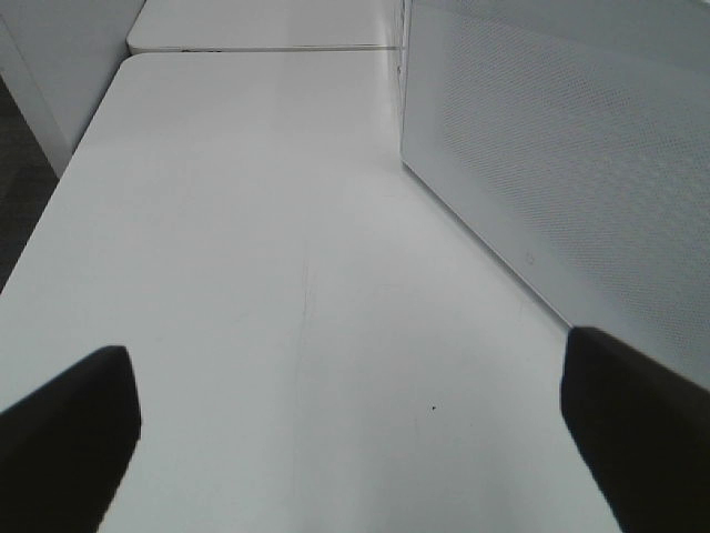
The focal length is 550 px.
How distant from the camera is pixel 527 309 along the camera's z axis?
1.388 feet

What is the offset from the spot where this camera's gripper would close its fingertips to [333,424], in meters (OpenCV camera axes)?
(-0.013, 0.090, 0.245)

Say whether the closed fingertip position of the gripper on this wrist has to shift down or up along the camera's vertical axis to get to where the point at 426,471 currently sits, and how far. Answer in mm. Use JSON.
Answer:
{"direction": "down", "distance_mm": 111}

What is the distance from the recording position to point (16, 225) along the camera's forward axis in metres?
1.460

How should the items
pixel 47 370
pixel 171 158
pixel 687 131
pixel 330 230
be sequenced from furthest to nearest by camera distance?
pixel 171 158 > pixel 330 230 > pixel 47 370 > pixel 687 131

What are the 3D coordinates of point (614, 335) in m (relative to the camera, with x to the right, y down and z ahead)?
(0.173, 0.062, 0.366)

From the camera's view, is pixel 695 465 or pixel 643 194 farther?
pixel 643 194

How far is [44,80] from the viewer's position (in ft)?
1.765

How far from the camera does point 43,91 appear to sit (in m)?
0.536

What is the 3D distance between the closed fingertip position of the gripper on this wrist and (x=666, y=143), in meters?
0.238

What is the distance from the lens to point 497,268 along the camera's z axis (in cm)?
45.1

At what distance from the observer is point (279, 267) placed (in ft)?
1.510

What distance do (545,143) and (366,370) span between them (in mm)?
197

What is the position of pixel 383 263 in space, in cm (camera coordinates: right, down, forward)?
(2.5, 1.8, 45.8)

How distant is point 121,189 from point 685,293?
18.62 inches

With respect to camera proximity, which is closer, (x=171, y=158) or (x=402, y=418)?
(x=402, y=418)

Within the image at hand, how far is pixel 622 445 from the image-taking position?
0.100m

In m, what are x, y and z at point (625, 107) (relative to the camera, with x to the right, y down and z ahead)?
(0.144, -0.072, 0.293)

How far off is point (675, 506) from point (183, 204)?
0.484 metres

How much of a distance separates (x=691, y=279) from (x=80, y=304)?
0.425m

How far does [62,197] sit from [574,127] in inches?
17.97

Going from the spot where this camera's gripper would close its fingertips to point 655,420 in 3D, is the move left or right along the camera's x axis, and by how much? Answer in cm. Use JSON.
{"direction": "right", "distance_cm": 4.9}

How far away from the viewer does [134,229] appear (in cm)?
49.6

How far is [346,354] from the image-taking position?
0.401 m

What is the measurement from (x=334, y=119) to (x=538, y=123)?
0.285m

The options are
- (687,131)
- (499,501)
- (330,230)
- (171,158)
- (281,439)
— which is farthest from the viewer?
(171,158)

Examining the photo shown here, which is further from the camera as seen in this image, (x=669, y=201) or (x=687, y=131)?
(x=669, y=201)
